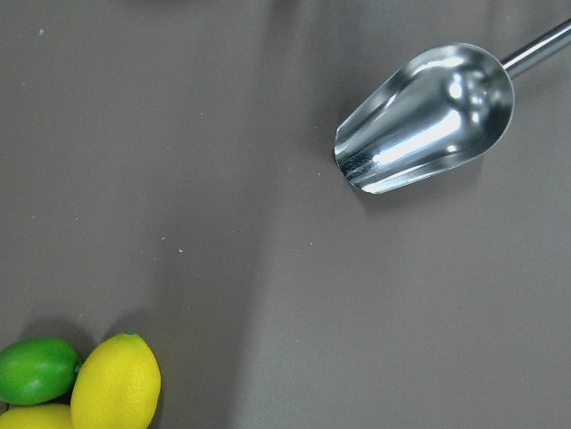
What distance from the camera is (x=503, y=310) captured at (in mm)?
361

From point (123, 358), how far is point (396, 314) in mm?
231

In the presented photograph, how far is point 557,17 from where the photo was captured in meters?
0.372

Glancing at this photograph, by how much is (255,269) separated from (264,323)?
0.048 m

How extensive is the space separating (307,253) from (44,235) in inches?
9.53

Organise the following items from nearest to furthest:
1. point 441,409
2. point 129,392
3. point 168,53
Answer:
point 129,392 < point 441,409 < point 168,53

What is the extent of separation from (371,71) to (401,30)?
4.6cm

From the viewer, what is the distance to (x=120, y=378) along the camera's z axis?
12.57 inches

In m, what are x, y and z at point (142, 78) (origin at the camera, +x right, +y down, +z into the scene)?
(-0.134, -0.125, 0.383)

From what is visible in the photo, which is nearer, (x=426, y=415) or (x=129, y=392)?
(x=129, y=392)

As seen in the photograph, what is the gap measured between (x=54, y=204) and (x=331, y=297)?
267 millimetres

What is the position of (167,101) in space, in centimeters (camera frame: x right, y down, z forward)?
(-11.0, -10.3, 38.1)

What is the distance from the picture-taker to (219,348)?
1.208 feet

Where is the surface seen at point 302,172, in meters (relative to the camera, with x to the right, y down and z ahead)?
(0.014, -0.037, 0.373)

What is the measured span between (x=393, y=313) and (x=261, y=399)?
0.139 metres

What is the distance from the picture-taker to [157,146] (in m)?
0.379

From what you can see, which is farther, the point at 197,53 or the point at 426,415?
the point at 197,53

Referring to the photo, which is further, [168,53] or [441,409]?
[168,53]

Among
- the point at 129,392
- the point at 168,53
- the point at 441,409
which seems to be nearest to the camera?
the point at 129,392

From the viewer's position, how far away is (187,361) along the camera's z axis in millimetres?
369

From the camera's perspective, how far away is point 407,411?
360mm

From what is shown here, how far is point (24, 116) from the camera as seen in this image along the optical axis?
385mm

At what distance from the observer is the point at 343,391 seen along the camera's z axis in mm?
363
